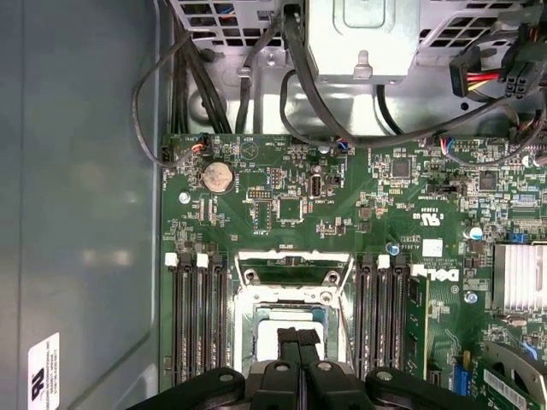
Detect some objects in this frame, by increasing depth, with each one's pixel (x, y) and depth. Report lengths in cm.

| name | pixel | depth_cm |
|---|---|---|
| silver metal box | [369, 41] | 14.6 |
| black cable | [296, 47] | 15.4 |
| black cable | [284, 90] | 18.8 |
| black cable | [274, 27] | 20.2 |
| black RAM slot | [401, 268] | 21.3 |
| black cable | [173, 49] | 21.3 |
| silver heat sink | [520, 279] | 21.4 |
| blue connector | [461, 378] | 21.7 |
| blue connector | [514, 237] | 21.8 |
| black RAM slot | [382, 301] | 22.5 |
| black RAM slot | [362, 324] | 22.6 |
| green expansion card | [406, 257] | 22.6 |
| black RAM slot | [220, 276] | 22.8 |
| black RAM slot | [180, 342] | 23.0 |
| black cable | [380, 89] | 23.0 |

